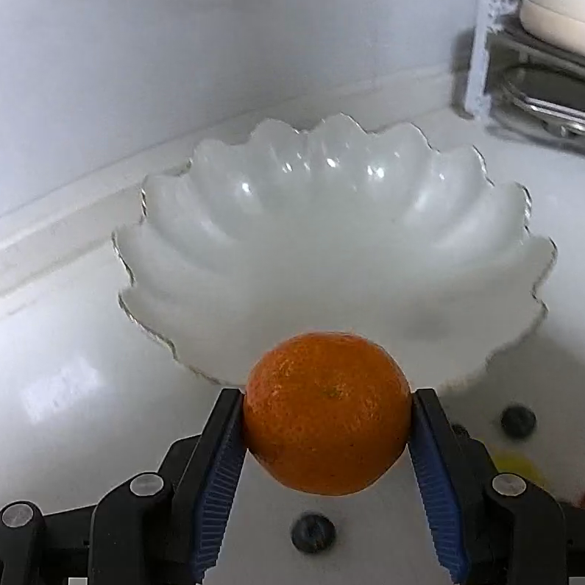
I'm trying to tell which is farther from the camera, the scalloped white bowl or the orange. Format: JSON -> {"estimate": "scalloped white bowl"}
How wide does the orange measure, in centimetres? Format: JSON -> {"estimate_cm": 4.1}
